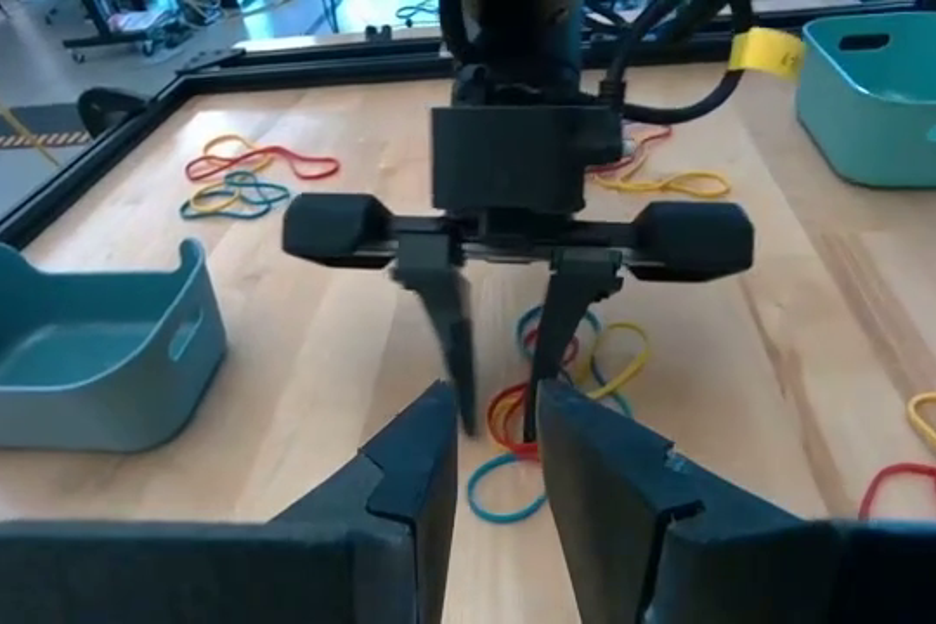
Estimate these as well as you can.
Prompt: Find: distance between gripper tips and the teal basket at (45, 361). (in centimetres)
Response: 31.4 centimetres.

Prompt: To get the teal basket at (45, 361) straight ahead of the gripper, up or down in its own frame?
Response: Down.

